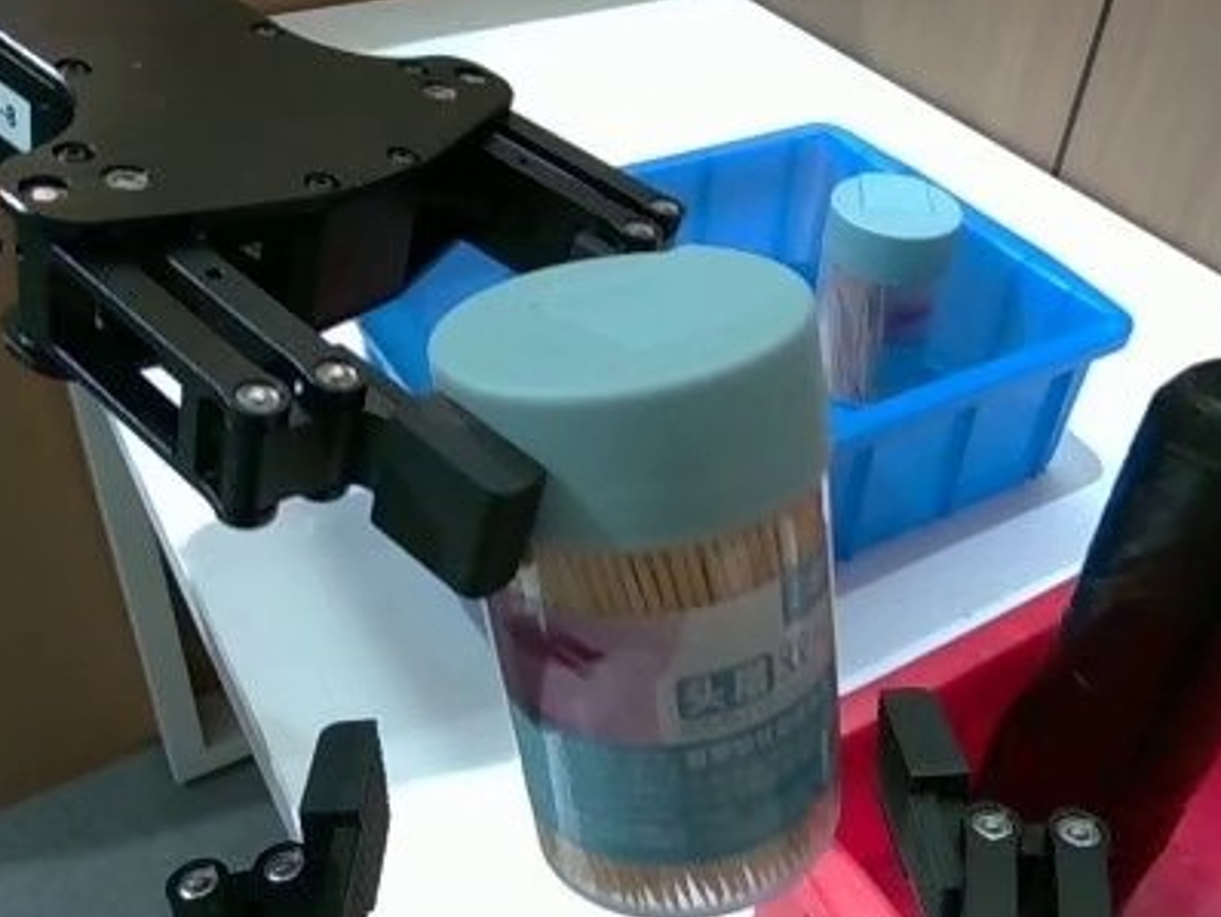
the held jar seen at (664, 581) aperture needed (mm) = 43
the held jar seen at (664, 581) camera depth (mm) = 139
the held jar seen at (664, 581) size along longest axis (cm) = 9.0
